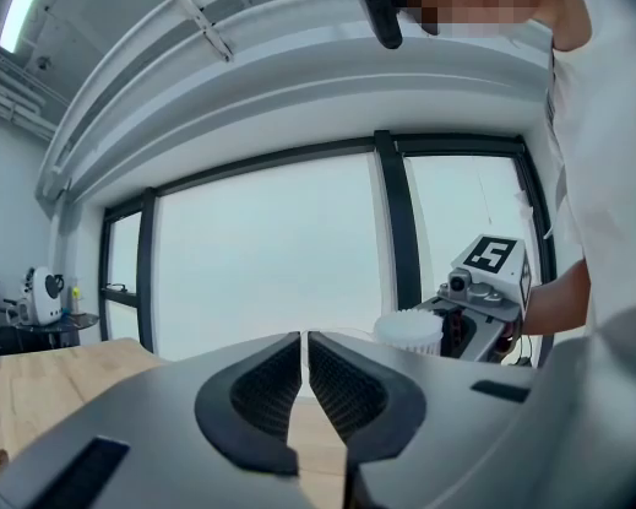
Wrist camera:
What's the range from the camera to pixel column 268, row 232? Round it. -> 98 centimeters.
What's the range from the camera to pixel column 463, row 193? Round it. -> 80 centimeters.
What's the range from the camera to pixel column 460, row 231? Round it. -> 81 centimeters.
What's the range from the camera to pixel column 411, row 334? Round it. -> 13 centimeters.
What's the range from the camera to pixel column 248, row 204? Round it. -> 102 centimeters.
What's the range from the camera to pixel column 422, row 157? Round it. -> 85 centimeters.
